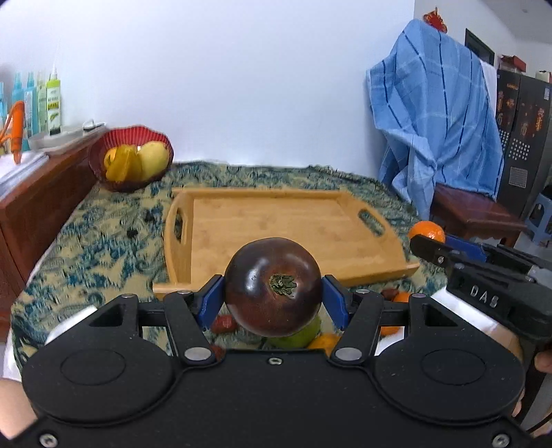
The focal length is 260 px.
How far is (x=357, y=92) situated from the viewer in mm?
801

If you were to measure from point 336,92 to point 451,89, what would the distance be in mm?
488

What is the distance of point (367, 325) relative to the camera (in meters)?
0.075

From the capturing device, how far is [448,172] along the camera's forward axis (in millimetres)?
859

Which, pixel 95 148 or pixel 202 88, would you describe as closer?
pixel 95 148

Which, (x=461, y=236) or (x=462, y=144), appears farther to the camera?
(x=462, y=144)

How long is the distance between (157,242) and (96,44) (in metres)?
0.715

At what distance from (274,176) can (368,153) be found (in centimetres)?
46.2

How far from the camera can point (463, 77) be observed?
2.420ft

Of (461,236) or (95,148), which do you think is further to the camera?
(461,236)

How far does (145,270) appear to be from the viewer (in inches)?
12.34

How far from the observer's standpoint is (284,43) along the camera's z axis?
2.208ft

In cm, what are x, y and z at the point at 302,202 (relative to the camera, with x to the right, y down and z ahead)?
(5.6, -3.1, 52.9)

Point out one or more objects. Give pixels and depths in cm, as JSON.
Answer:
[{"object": "dark tomato", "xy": [273, 286], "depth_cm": 12.8}]

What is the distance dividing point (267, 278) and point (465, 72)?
47.19 inches

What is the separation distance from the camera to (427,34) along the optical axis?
65.9 centimetres

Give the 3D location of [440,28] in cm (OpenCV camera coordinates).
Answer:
(68.6, -78.5, 67.6)

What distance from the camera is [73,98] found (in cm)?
58.1
